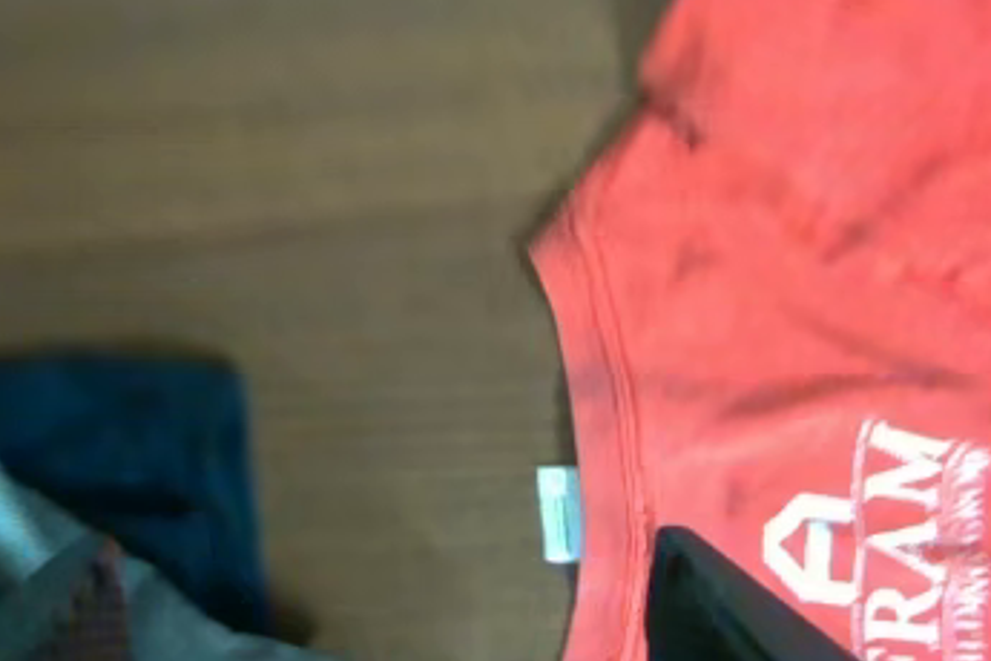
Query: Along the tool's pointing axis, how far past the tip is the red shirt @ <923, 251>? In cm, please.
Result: 23.1 cm along the approach axis.
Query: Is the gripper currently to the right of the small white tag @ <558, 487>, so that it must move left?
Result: No
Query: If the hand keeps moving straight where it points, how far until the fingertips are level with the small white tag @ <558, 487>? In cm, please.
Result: Around 19.7 cm forward.
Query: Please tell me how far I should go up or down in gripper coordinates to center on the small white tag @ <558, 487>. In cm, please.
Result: You'd move 15.6 cm down.
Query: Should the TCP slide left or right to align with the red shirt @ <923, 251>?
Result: Looks like right.
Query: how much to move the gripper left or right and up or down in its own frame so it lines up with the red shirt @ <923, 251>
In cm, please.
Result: Go 19.2 cm right and 7.6 cm down.
